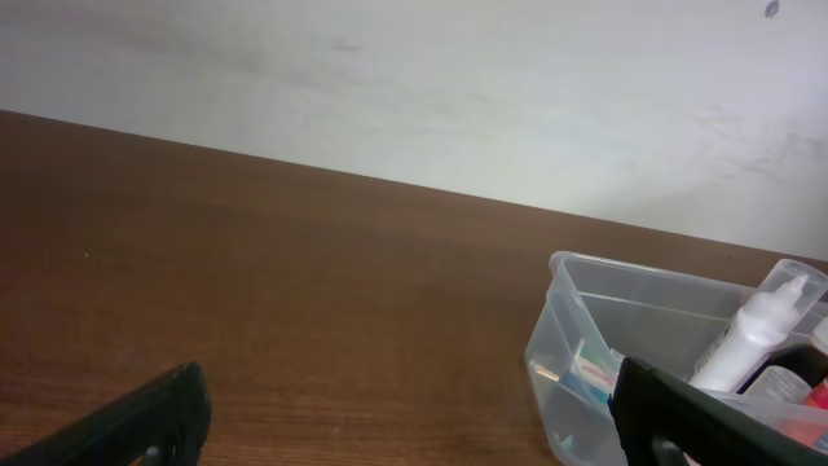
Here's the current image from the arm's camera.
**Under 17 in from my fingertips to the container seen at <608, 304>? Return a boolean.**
true

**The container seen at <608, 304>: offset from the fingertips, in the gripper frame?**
6.3 in to the right; 5.3 in down; 8.5 in forward

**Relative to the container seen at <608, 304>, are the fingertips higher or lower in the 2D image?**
lower

